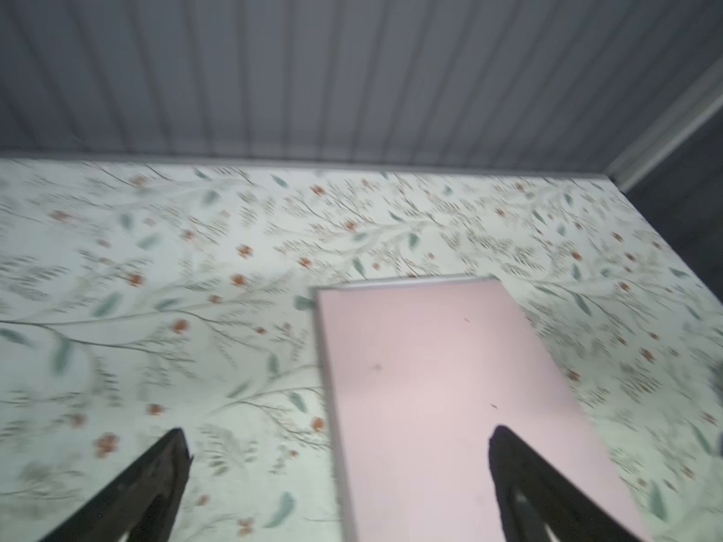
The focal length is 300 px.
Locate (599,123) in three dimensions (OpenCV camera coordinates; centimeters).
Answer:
(42.9, -25.0, 59.1)

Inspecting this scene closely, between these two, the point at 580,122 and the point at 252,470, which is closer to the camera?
the point at 252,470

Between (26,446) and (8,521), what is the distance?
0.04 metres

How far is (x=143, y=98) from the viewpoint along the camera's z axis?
1.236ft

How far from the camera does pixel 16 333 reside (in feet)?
0.83

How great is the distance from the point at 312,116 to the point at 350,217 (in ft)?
0.52

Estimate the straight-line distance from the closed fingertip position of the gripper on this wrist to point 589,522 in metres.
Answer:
0.06

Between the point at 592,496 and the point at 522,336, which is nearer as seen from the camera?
the point at 592,496

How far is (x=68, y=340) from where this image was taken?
0.856ft

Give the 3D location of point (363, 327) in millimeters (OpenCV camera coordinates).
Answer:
(1, 59, 342)

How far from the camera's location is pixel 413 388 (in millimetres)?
320

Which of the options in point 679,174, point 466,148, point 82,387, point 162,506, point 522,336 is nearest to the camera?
point 162,506

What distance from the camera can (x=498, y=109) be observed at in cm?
51.7

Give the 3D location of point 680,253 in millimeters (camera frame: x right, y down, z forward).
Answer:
(585, -30, 614)

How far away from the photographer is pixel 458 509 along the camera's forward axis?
27.2 centimetres

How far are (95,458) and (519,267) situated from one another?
1.694 ft

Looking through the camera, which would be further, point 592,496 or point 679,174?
point 679,174

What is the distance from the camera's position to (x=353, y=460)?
268mm

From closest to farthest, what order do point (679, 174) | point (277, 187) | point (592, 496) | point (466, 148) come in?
point (592, 496) < point (277, 187) < point (466, 148) < point (679, 174)

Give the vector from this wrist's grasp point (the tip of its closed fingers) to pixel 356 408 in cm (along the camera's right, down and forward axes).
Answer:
(0.3, 7.2, 19.9)

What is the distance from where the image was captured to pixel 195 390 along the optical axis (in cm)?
26.7

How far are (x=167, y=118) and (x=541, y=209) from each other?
1.978 feet

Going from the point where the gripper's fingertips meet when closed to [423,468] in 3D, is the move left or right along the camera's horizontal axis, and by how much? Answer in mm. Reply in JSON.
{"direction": "right", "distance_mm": 63}

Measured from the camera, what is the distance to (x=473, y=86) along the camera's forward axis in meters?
0.47

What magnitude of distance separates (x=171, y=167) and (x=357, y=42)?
293 millimetres

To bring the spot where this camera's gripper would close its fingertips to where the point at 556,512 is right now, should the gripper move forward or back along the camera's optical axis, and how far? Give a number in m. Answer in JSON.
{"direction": "back", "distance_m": 0.023}

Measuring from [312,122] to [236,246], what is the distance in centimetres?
22.3
